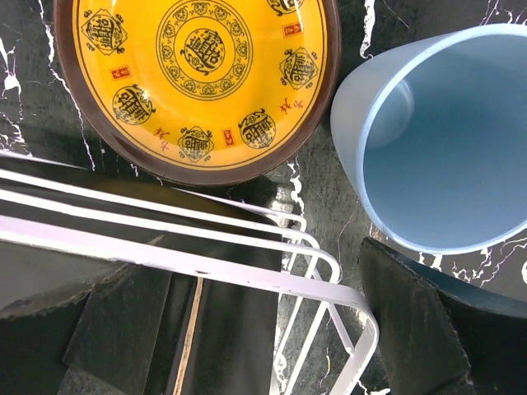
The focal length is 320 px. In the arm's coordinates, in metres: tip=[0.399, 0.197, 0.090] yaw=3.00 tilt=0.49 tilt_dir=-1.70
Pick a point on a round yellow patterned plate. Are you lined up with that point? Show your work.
Round yellow patterned plate: at (206, 90)
Where the gripper would land: (264, 186)
Gap right in the image: about -0.034 m
Gap up in the image: about 0.063 m
Image right, in the arm's axes = (cos(yaw), sin(yaw)) = (cos(3.00), sin(3.00)) = (-0.990, 0.141)
Image up, in the arm's axes = (-sin(yaw), cos(yaw)) = (-0.141, -0.990)
Move = gap right * image right + gap up * image up = -0.034 * (-0.990, 0.141) + 0.063 * (-0.141, -0.990) = (0.025, -0.067) m
Target = tip + move = (0.399, 0.197) + (0.025, -0.067) = (0.424, 0.130) m
Distance to move = sqrt(0.025^2 + (-0.067)^2) = 0.072 m
Lined up (within 0.02 m)? 0.072 >= 0.02, so no
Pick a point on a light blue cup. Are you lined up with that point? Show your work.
Light blue cup: at (429, 117)
Where the gripper would land: (264, 186)
Gap right in the image: about 0.095 m
Gap up in the image: about 0.049 m
Image right, in the arm's axes = (cos(yaw), sin(yaw)) = (cos(3.00), sin(3.00)) = (-0.990, 0.141)
Image up, in the arm's axes = (-sin(yaw), cos(yaw)) = (-0.141, -0.990)
Move = gap right * image right + gap up * image up = 0.095 * (-0.990, 0.141) + 0.049 * (-0.141, -0.990) = (-0.101, -0.035) m
Target = tip + move = (0.399, 0.197) + (-0.101, -0.035) = (0.298, 0.162) m
Distance to move = sqrt((-0.101)^2 + (-0.035)^2) = 0.107 m
Lined up (within 0.02 m)? 0.107 >= 0.02, so no
